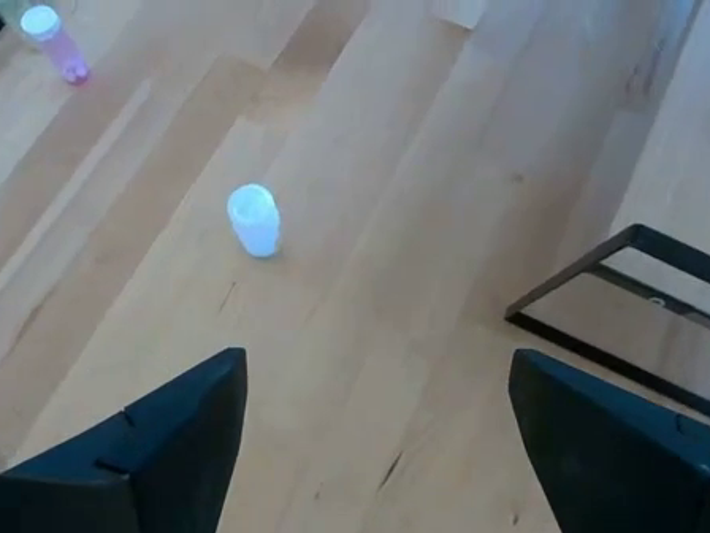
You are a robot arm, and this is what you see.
- width across the white bottle at pixel 252,211 (centimetres): 3
